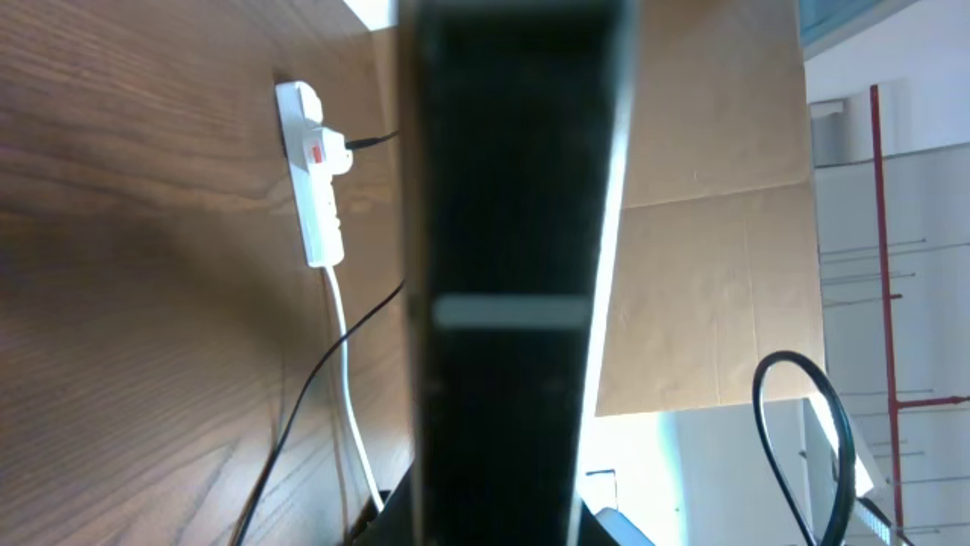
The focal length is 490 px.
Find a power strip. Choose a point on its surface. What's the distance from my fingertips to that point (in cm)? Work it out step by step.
Where the fingertips would meet: at (484, 448), depth ≈ 9.5 cm
Power strip: at (319, 153), depth ≈ 52.8 cm
Forward = object depth - fingertip depth = 52.8 - 9.5 = 43.3 cm
Right of the fingertips ≈ -18.2 cm
Down from the fingertips ≈ -16.2 cm
Distance = √(forward² + right² + down²) = √(43.3² + (-18.2)² + (-16.2)²) = 49.7 cm
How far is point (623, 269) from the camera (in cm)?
94.1
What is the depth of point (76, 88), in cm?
28.9
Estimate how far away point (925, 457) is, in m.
2.84
